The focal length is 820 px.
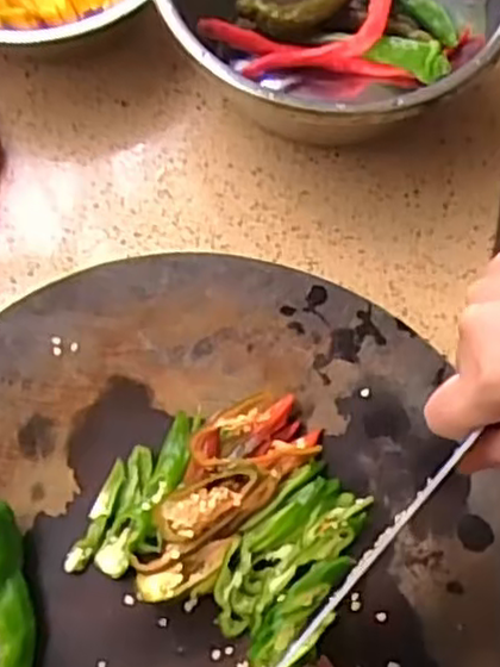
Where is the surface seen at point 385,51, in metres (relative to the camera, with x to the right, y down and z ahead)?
(0.097, -0.200, 0.581)

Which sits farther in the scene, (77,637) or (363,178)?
(363,178)

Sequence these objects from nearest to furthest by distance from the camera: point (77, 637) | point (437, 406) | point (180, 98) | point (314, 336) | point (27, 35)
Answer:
1. point (437, 406)
2. point (77, 637)
3. point (314, 336)
4. point (27, 35)
5. point (180, 98)

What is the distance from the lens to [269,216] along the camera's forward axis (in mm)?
556

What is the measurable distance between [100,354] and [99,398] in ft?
0.09

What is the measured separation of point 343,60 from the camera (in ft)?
1.91

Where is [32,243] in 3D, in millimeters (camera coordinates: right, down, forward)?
(-143, -59, 554)

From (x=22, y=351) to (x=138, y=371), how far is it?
0.222 feet

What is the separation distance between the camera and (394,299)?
20.84 inches

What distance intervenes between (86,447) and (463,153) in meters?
0.33

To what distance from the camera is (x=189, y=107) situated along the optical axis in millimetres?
595

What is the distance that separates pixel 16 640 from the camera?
404 mm

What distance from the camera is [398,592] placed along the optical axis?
423 mm

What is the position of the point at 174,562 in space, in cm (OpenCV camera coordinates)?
(-3.8, 11.7, 41.8)

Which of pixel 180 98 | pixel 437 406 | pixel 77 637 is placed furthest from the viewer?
pixel 180 98

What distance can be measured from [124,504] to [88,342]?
9.8 cm

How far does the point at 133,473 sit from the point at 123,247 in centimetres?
17.3

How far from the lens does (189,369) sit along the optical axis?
46.9cm

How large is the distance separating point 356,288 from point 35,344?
20.5cm

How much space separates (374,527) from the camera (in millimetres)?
432

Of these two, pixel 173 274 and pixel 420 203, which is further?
pixel 420 203

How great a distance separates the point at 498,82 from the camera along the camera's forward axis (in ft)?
1.88

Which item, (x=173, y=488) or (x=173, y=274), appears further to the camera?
(x=173, y=274)
